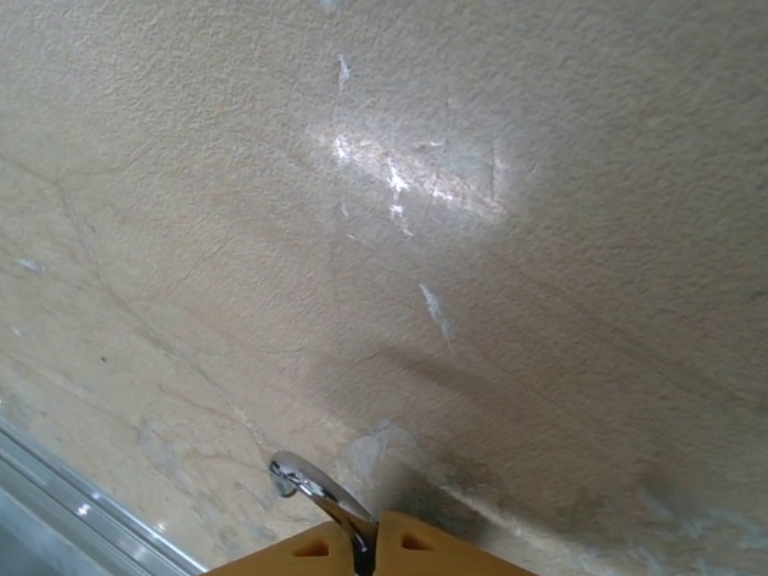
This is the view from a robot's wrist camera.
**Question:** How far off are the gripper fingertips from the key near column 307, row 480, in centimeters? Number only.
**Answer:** 1.6

